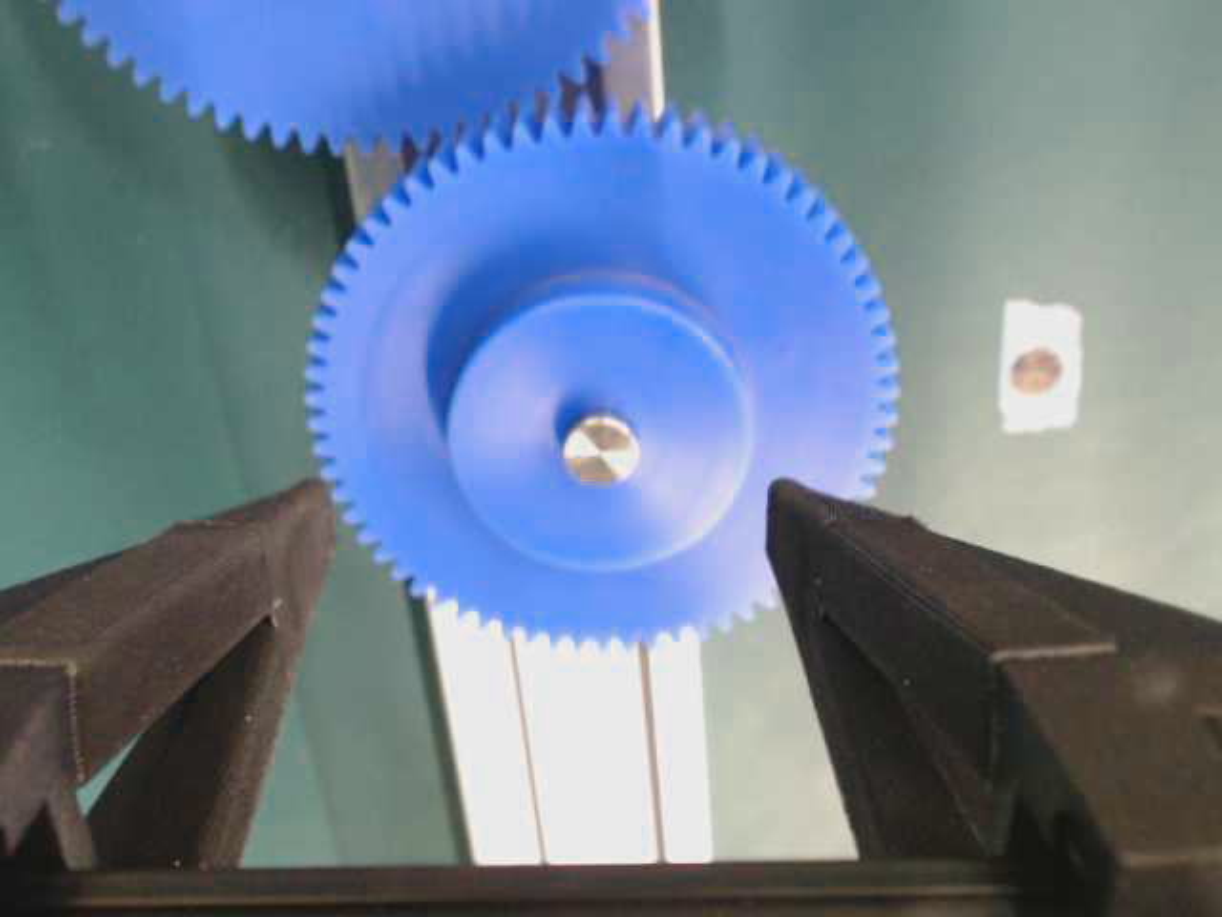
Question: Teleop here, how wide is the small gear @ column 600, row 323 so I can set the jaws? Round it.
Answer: 10 centimetres

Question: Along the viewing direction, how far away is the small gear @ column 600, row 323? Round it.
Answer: 20 centimetres

